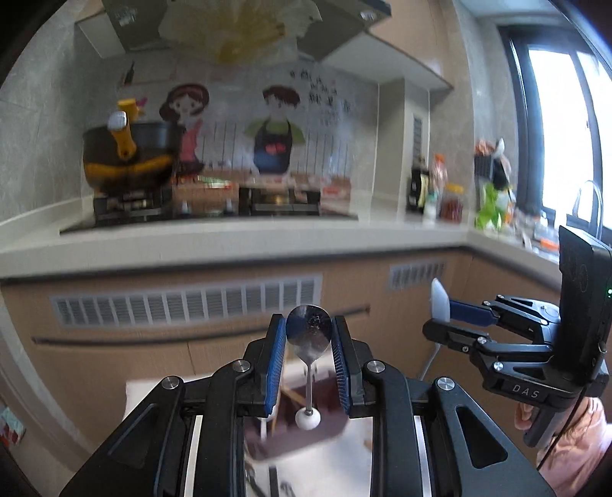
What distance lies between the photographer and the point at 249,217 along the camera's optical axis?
442 mm

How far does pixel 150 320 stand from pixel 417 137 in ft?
4.023

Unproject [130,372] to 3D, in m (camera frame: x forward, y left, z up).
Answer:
(0.355, 0.379, -0.246)

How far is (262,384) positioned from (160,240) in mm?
319

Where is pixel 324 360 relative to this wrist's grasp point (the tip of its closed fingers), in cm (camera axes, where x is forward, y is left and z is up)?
(39.7, -4.2, -21.3)

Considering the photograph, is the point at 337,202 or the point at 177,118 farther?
the point at 337,202

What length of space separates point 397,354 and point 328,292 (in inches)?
17.40

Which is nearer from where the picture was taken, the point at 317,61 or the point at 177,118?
the point at 177,118

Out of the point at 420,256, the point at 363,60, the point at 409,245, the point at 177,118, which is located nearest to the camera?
the point at 409,245

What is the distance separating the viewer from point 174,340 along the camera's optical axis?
1.289ft

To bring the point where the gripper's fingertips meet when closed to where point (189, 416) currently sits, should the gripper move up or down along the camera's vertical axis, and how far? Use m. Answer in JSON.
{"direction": "down", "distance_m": 0.021}

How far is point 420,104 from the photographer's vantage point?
0.888 metres

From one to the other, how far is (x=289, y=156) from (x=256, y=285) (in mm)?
692

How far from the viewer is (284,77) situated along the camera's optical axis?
0.786m

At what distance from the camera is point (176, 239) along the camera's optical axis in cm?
31.8

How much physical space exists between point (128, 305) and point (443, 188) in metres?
1.148

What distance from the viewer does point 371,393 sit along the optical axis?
0.232 ft

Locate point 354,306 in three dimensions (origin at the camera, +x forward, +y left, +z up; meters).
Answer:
(0.554, -0.115, -0.119)

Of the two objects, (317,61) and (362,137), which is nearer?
(317,61)

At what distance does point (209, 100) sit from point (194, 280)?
0.753 meters

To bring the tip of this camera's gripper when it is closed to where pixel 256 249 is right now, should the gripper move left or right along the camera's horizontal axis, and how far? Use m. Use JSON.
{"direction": "left", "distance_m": 0.081}

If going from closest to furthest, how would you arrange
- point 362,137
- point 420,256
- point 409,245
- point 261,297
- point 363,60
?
point 261,297, point 409,245, point 420,256, point 363,60, point 362,137

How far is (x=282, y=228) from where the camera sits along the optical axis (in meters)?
0.387

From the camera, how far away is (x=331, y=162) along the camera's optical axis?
1.016 meters

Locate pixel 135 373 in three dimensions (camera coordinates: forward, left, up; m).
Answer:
(0.362, 0.368, -0.250)

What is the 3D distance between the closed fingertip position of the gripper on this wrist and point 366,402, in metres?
0.068

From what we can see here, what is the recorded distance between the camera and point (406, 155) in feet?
3.093
